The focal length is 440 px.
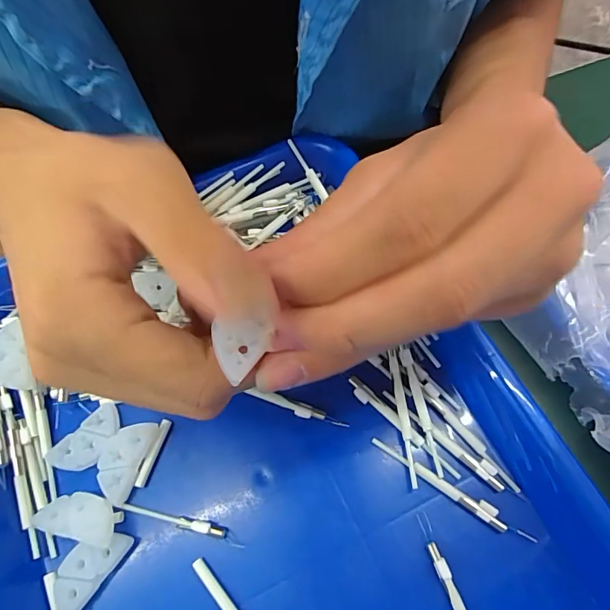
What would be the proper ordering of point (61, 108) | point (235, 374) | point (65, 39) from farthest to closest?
point (61, 108) > point (65, 39) > point (235, 374)

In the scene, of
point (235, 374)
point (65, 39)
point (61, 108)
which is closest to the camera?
point (235, 374)

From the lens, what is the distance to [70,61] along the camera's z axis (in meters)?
0.188

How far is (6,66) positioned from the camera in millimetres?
188

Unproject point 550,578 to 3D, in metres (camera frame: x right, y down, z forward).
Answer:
(0.107, 0.119, 0.177)

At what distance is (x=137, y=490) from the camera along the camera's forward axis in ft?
0.686

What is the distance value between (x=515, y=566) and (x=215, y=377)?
16.0cm

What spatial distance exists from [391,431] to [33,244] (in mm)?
168

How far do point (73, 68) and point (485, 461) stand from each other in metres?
0.246

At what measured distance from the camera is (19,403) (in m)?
0.229

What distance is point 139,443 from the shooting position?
0.211 m

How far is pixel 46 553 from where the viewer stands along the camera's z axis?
0.197m

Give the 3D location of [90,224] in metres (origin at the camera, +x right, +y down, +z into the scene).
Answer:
(-0.064, -0.023, 0.137)

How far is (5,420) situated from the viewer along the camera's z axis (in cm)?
22.2

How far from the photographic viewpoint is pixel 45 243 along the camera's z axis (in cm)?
13.5

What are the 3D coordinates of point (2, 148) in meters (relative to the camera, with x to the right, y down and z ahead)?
(-0.108, -0.055, 0.167)

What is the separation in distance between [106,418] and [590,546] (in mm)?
228

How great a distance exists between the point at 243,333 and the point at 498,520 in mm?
146

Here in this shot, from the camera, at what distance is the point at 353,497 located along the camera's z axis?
8.01 inches

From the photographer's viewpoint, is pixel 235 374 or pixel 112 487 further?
pixel 112 487

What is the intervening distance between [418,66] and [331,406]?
0.582 feet

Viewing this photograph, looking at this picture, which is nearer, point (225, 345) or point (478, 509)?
point (225, 345)

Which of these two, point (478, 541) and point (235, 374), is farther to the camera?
point (478, 541)
